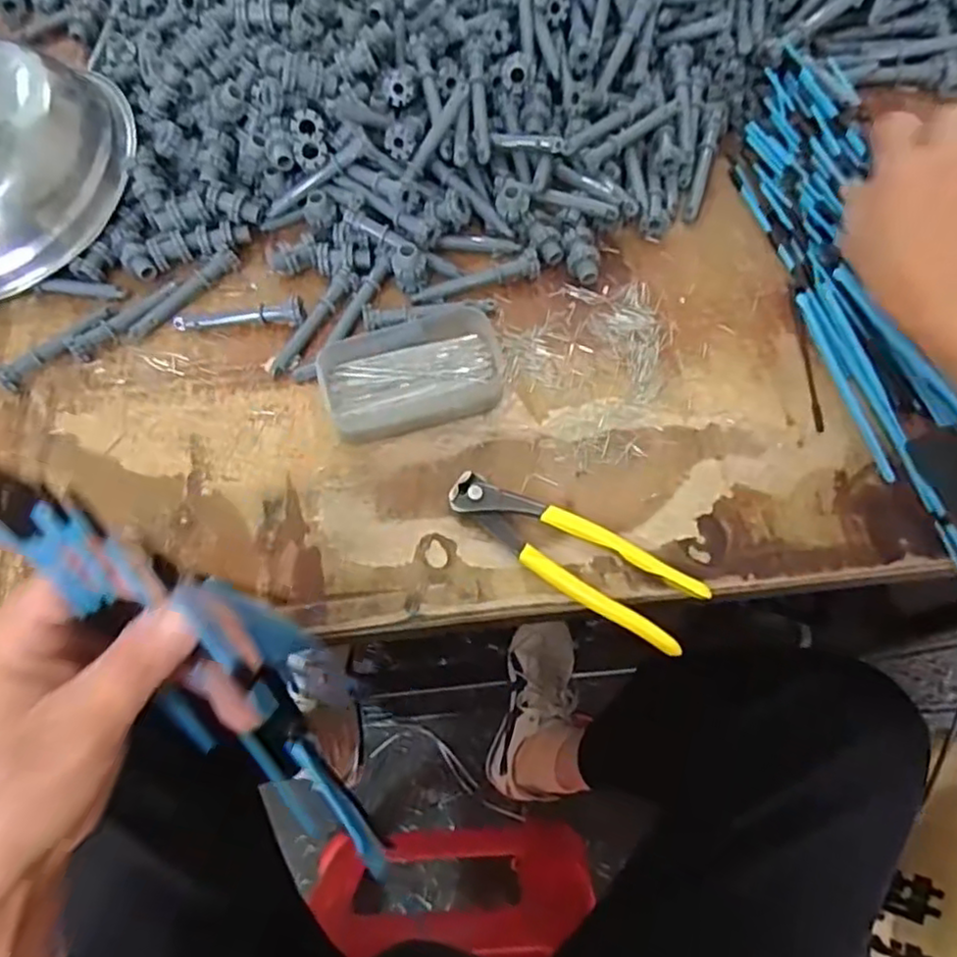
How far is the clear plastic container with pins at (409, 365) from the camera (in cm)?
45.7
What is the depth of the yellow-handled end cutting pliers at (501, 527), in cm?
41.7
